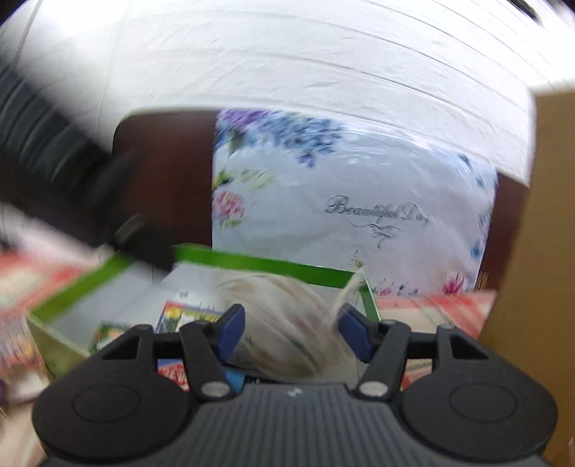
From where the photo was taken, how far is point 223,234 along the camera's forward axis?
1.160ft

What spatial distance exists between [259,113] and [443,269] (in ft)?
1.228

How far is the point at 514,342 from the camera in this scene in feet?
0.473

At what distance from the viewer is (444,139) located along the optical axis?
36.2cm

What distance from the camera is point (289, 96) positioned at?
32.9 centimetres

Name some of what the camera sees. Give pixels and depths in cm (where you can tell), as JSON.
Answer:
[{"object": "card packets", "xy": [187, 318]}, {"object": "floral bag", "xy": [352, 201], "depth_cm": 35.8}, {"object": "blurred pouch", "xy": [288, 323]}]

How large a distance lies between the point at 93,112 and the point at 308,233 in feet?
1.307

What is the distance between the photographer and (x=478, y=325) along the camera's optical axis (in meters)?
0.296

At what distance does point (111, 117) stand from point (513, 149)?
2.380ft

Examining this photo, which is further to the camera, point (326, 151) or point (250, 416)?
point (326, 151)

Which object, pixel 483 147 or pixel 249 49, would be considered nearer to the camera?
pixel 249 49

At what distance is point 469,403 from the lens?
0.044m

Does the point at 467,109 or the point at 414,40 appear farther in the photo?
the point at 467,109

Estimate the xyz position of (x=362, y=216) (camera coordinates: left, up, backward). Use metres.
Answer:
(-0.094, 0.045, -0.365)

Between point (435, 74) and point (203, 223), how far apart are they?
439 millimetres

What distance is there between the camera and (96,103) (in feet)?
0.961

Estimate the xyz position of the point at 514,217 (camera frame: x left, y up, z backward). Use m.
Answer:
(-0.433, 0.062, -0.396)

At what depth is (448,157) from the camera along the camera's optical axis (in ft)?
1.155
